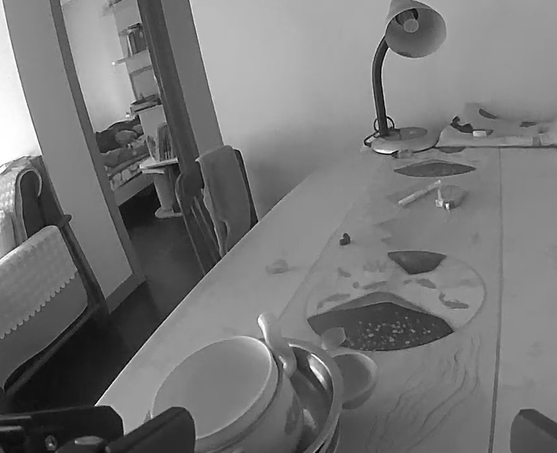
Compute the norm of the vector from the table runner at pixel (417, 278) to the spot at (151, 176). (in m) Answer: 3.57
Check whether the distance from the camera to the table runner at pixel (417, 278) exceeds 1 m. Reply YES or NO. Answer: NO
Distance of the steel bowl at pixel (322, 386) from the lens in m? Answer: 0.39
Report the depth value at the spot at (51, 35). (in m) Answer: 2.19
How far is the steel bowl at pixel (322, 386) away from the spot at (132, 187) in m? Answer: 3.76
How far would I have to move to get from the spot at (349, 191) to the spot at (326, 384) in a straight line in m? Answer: 0.71
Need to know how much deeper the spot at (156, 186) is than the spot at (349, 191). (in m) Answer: 2.71
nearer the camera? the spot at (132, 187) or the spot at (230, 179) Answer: spot at (230, 179)
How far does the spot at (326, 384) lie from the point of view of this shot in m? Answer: 0.39
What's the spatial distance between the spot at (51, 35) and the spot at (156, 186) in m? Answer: 1.73
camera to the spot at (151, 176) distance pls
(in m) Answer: 3.98
